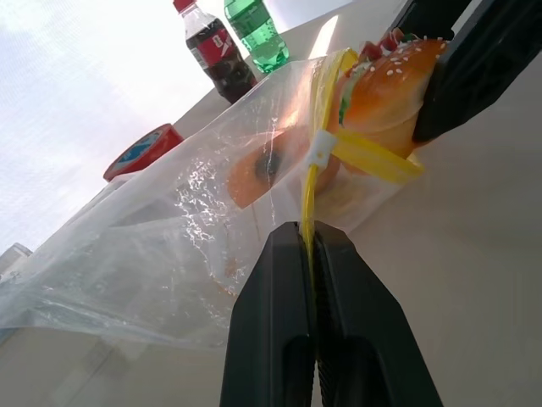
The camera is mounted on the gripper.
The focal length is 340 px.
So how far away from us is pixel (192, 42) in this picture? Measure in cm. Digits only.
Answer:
47.4
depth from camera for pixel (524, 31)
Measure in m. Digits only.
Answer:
0.107
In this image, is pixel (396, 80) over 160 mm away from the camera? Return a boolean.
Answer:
False
